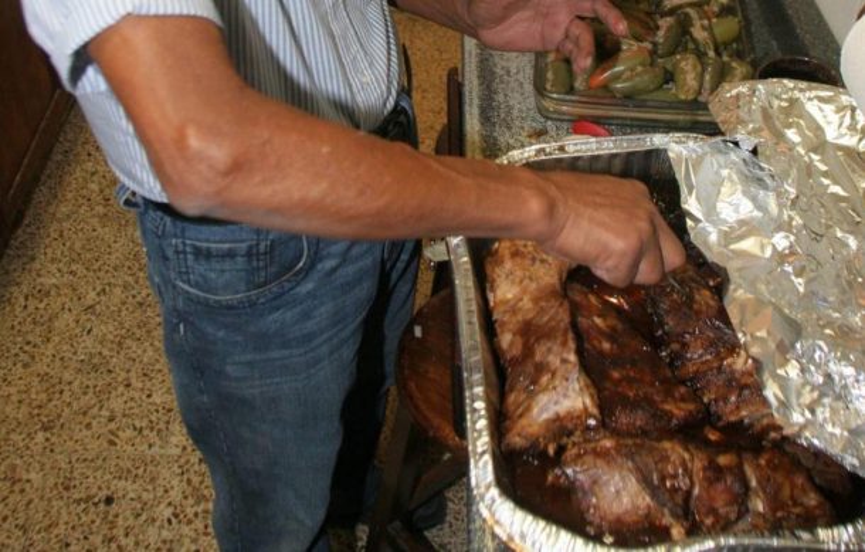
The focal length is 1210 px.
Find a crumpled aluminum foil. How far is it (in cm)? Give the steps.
Pixel: (790, 247)
Edge pixels: (759, 83), (850, 468)
Apparent size = √((850 − 759)² + (468 − 83)²) = 396 px
Actual size ≈ 32.9 cm
Depth = focal length × actual size ÷ apparent size = 1210 × 32.9 ÷ 396 = 100.5 cm
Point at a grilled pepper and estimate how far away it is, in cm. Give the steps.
Pixel: (618, 65)
Edge pixels: (589, 83), (647, 48)
Apparent size = √((647 − 589)² + (83 − 48)²) = 68 px
Actual size ≈ 7.3 cm
Depth = focal length × actual size ÷ apparent size = 1210 × 7.3 ÷ 68 = 129.9 cm
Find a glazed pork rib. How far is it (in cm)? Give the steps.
Pixel: (685, 488)
Edge pixels: (549, 477), (830, 505)
Apparent size = √((830 − 549)² + (505 − 477)²) = 282 px
Actual size ≈ 20.6 cm
Depth = focal length × actual size ÷ apparent size = 1210 × 20.6 ÷ 282 = 88.4 cm
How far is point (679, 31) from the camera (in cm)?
139.8
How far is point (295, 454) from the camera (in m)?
1.106
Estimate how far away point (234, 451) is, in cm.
110.0
